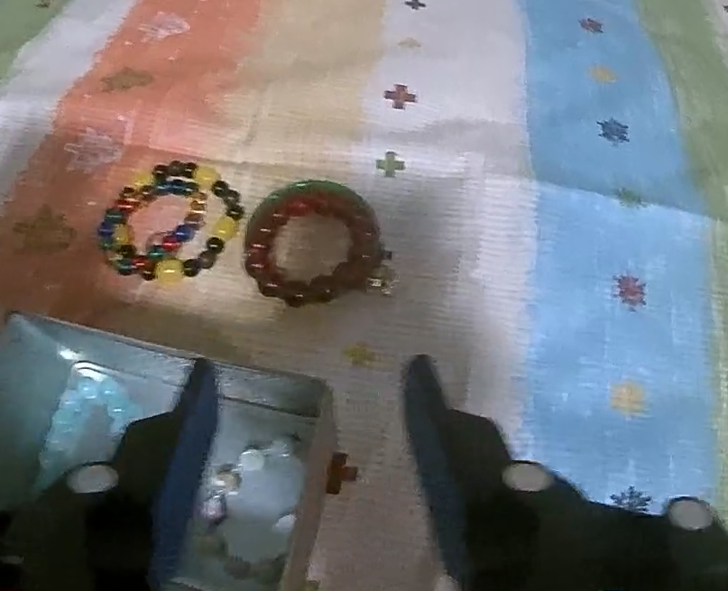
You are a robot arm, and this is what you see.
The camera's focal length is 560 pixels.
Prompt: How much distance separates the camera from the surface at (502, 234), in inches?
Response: That's 11.4 inches.

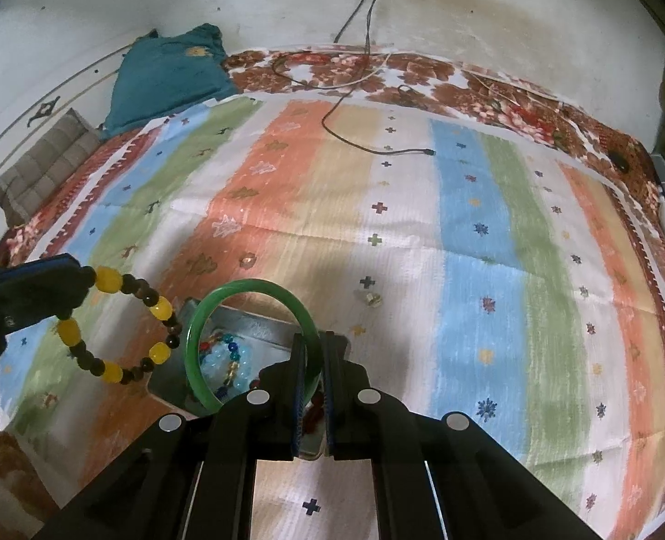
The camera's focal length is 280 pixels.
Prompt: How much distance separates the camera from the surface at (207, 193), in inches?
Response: That's 15.1 inches.

